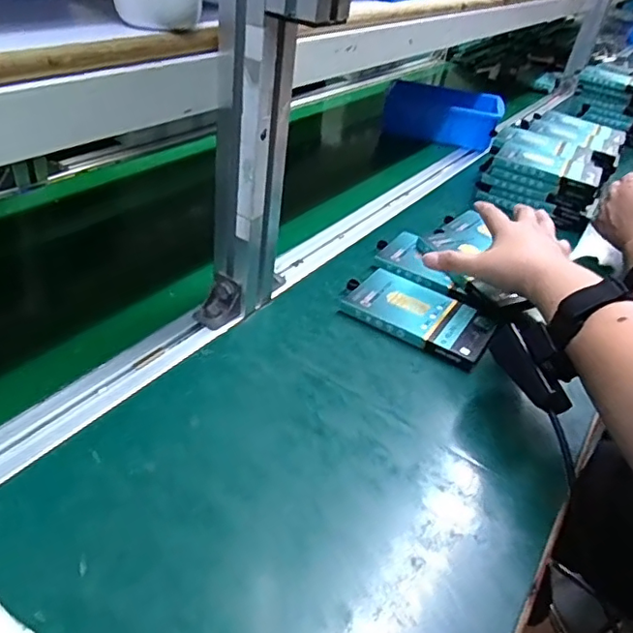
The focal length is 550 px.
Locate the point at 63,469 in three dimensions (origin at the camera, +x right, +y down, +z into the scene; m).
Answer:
(-0.165, 0.100, 0.359)

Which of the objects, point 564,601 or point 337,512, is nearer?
point 337,512

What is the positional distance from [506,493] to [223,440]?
0.207 metres

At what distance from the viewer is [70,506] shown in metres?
0.340

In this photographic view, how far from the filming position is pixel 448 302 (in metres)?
0.542

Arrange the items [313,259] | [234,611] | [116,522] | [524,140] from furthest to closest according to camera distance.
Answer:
1. [524,140]
2. [313,259]
3. [116,522]
4. [234,611]

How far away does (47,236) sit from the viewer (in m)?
0.741

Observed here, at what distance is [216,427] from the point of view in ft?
1.334

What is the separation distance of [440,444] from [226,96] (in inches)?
12.05

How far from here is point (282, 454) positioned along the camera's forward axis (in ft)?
1.299

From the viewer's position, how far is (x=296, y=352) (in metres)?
0.487

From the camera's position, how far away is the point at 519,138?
0.809m

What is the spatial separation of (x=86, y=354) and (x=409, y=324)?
0.937 feet

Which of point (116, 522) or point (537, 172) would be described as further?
point (537, 172)

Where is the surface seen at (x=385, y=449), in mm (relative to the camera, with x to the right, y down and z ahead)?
(51, 98, 407)

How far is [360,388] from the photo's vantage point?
456 millimetres

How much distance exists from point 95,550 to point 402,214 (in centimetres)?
53.2

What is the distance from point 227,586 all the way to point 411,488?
0.141m

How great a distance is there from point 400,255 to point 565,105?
966mm

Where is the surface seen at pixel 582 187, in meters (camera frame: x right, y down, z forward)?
(0.345, -0.168, 0.715)

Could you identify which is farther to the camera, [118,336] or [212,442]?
[118,336]

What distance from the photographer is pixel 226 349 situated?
18.71 inches

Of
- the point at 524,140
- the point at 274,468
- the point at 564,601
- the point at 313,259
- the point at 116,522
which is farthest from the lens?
the point at 564,601
